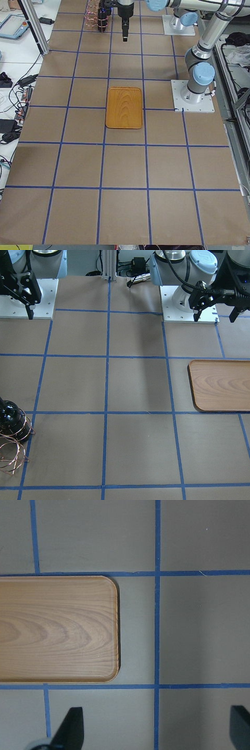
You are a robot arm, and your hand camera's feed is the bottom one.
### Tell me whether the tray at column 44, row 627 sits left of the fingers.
yes

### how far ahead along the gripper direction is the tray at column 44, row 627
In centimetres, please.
34.8

